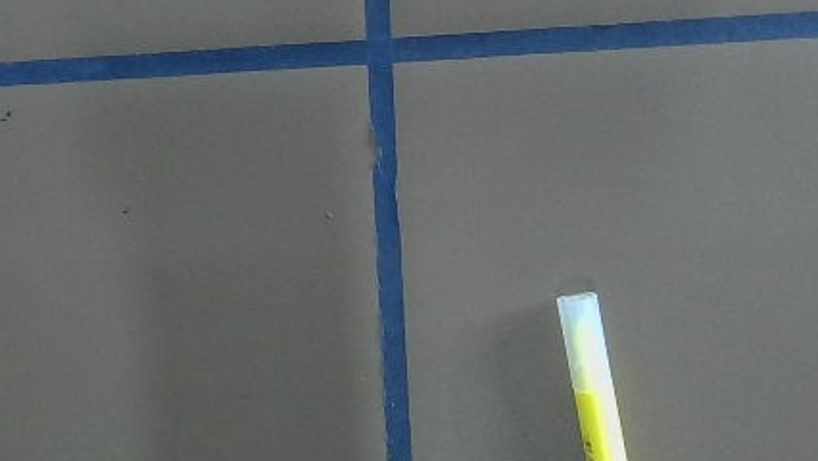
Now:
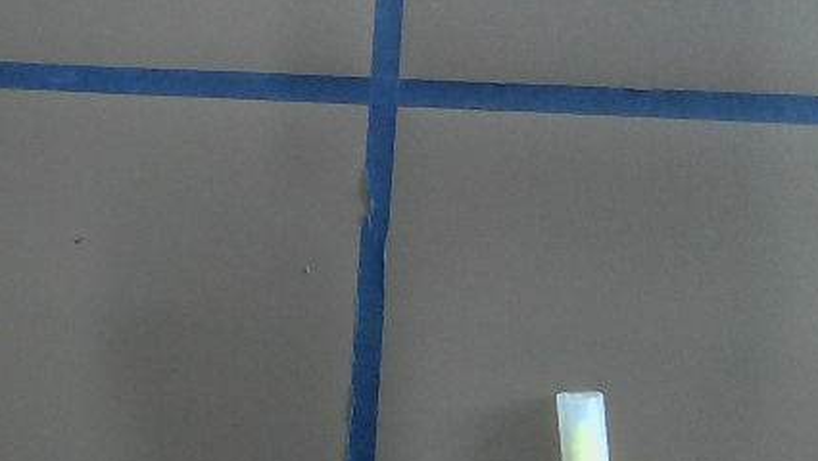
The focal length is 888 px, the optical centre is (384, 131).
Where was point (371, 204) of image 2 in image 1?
[379, 152]
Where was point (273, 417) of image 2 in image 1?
[315, 344]
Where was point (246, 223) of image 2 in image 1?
[271, 180]
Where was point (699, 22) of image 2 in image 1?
out of view
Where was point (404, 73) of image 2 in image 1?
[395, 33]
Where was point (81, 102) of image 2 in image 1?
[111, 89]
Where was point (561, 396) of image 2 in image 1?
[560, 299]
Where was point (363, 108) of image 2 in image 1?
[363, 68]
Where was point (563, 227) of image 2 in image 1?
[549, 154]
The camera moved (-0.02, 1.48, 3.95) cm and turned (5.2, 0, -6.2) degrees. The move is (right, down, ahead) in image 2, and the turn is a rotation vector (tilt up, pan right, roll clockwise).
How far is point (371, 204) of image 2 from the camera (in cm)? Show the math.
In image 1: (379, 152)
Lens distortion: small
Corrected for the turn = (379, 152) rotated by (-5.2, 0, 6.2) degrees = (372, 232)
Shift in y = 232 − 204 = 28 px
Pixels from centre = 232 − 131 = 101 px
Depth = (focal length × move down − pixels from centre × move ahead) / shift = (888 × 1.48 − 101 × 3.95) / 28 = (1314.24 − 398.95) / 28 = 915.29 / 28 = 32.7 cm
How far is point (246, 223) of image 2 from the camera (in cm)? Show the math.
In image 1: (271, 180)
Lens distortion: small
Corrected for the turn = (271, 180) rotated by (-5.2, 0, 6.2) degrees = (261, 249)
Shift in y = 249 − 223 = 26 px
Pixels from centre = 249 − 131 = 118 px
Depth = (focal length × move down − pixels from centre × move ahead) / shift = (888 × 1.48 − 118 × 3.95) / 26 = (1314.24 − 466.1) / 26 = 848.14 / 26 = 32.6 cm
